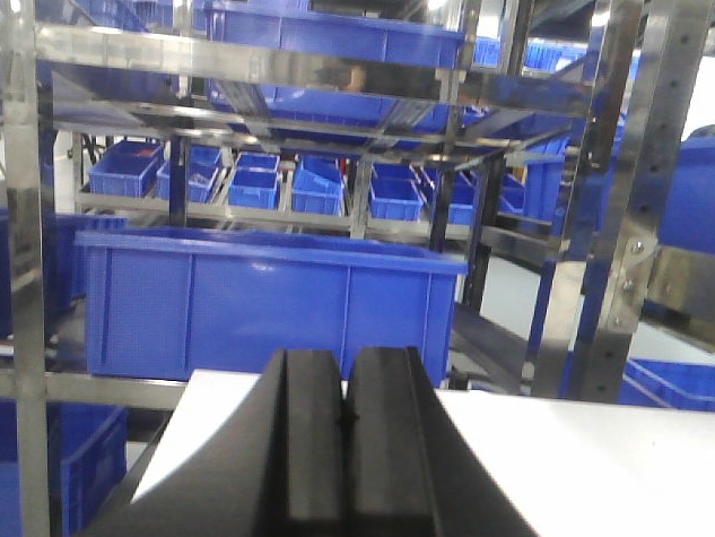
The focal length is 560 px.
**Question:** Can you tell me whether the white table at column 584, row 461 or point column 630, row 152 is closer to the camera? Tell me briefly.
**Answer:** Going with the white table at column 584, row 461.

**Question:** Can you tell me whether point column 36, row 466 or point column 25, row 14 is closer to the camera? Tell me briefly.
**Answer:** Going with point column 25, row 14.

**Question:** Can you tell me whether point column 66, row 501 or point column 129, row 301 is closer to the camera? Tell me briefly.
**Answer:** Going with point column 129, row 301.

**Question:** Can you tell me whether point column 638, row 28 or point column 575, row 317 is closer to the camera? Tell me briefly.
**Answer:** Going with point column 638, row 28.

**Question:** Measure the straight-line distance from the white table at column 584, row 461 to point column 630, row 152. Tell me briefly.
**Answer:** roughly 37.6 centimeters

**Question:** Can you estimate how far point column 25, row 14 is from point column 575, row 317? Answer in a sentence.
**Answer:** The distance is about 72.1 centimeters.

